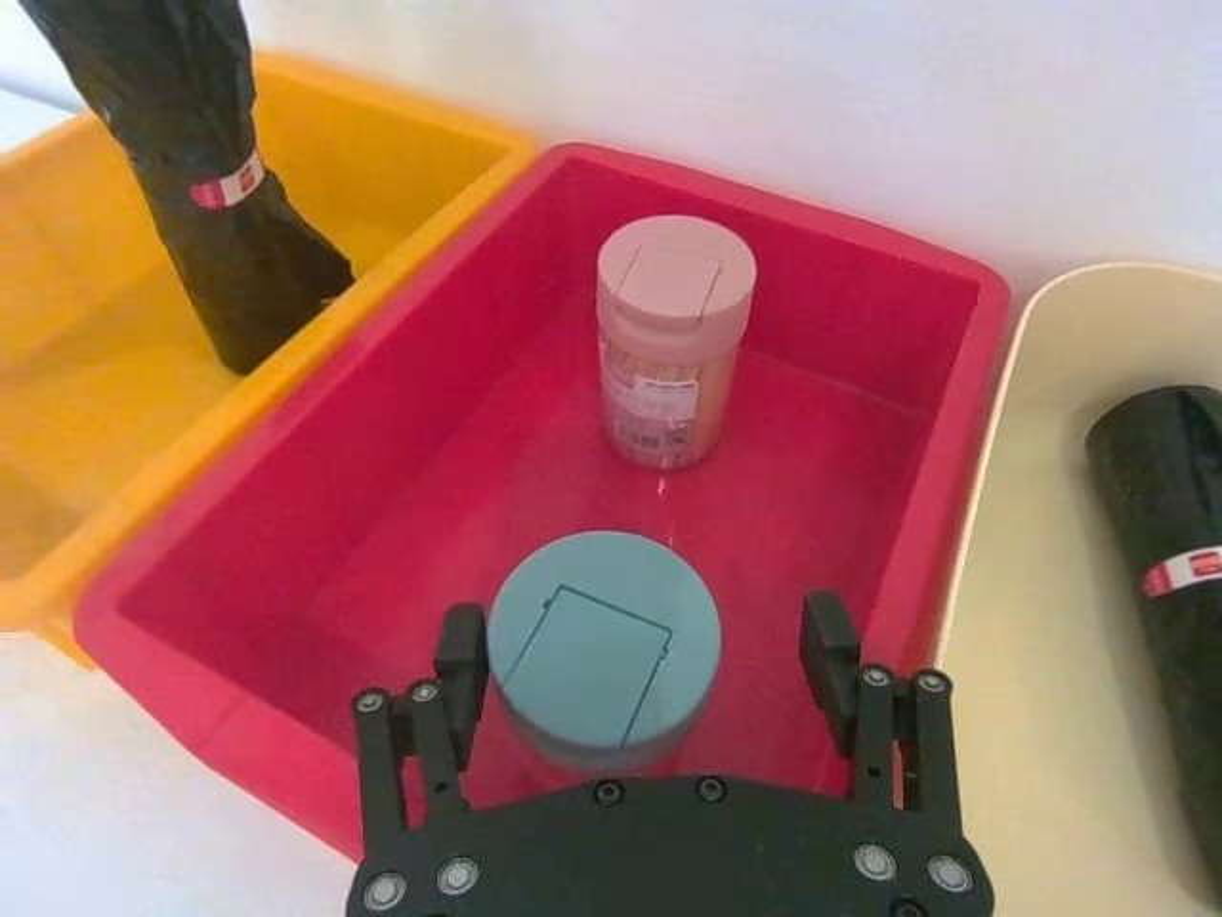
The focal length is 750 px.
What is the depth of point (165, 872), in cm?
20.7
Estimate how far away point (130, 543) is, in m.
0.184
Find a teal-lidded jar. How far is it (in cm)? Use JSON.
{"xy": [602, 660], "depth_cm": 15.4}
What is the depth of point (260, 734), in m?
0.159
